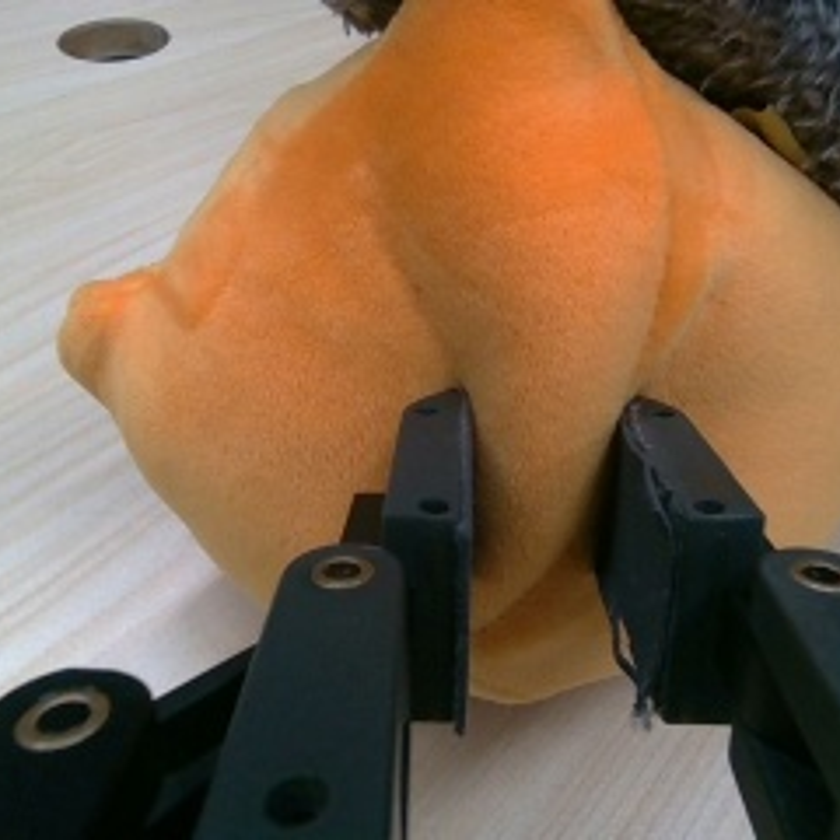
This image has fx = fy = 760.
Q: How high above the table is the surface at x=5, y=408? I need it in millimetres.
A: About 0 millimeters
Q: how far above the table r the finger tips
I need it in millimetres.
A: About 70 millimeters
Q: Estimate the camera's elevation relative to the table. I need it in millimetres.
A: About 156 millimeters
